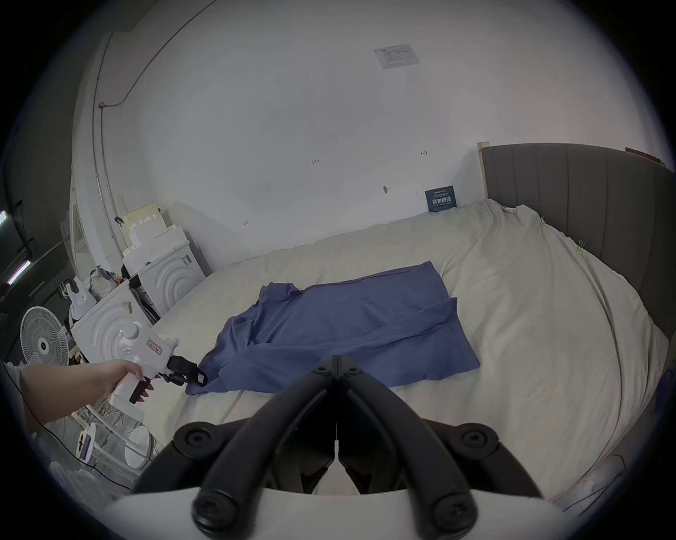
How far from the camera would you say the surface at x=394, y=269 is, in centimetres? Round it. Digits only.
56
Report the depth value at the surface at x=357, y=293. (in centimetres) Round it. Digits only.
53
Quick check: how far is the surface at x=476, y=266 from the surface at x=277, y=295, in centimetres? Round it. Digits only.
57
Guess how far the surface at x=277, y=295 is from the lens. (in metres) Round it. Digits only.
0.59
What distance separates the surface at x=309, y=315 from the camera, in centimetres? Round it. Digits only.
50
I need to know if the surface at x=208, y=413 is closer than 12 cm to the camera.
no
